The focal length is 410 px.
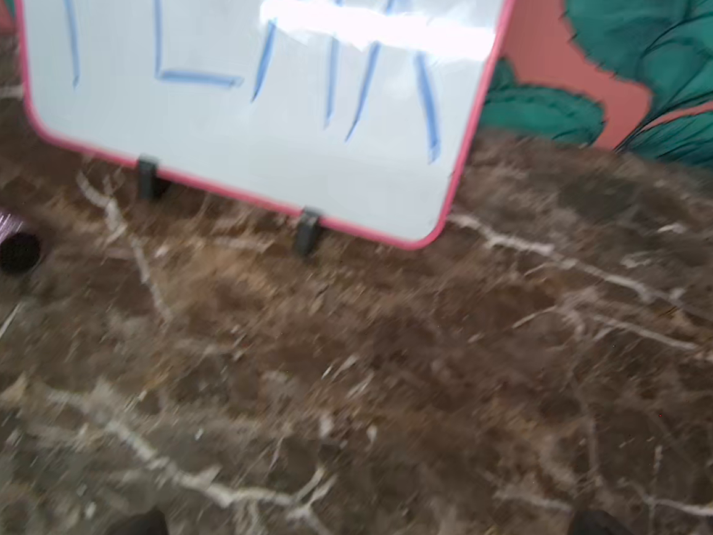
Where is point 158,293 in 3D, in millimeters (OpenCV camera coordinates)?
(-145, 19, 305)

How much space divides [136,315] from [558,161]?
407mm

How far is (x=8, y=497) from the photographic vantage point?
8.98 inches

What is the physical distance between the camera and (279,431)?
26.1 cm

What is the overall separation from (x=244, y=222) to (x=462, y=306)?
0.620 ft

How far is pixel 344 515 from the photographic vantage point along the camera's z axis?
0.24 m

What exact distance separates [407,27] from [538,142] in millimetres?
228

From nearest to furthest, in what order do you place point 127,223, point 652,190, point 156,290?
point 156,290 < point 127,223 < point 652,190

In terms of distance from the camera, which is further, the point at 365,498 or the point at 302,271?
the point at 302,271

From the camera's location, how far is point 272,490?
24.2 cm

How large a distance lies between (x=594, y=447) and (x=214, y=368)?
0.865 feet

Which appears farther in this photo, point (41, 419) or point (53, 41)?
point (53, 41)

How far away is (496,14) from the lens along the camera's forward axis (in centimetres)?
26.5

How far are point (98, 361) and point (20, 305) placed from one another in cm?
7.4

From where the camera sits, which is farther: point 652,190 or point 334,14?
point 652,190

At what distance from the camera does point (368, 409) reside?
0.897 feet

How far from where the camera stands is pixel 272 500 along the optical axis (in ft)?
0.79

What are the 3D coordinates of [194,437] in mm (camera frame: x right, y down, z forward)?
(-101, 100, 254)

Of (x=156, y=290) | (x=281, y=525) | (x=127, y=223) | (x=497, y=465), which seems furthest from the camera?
(x=127, y=223)

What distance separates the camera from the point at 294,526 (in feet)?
0.76

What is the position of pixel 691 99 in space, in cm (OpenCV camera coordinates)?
(33.1, -15.4, 41.7)

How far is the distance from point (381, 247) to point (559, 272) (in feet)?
0.50

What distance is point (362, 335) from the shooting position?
0.992ft
